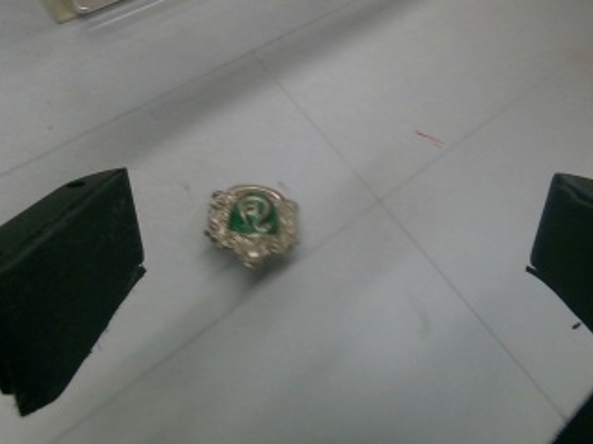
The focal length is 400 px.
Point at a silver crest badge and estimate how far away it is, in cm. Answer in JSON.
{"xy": [252, 217], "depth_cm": 14.7}
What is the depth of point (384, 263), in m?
0.159
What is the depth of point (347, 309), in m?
0.151
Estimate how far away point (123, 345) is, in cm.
13.5
